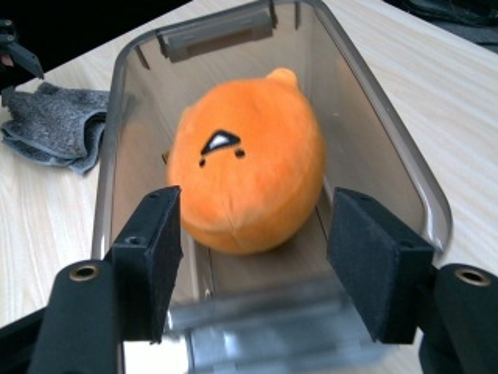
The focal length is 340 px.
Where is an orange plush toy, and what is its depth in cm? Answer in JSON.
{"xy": [246, 159], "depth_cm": 20.7}
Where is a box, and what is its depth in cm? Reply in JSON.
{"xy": [262, 315], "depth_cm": 13.7}
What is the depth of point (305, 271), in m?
0.27
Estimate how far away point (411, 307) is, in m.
0.07
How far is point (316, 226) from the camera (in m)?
0.29
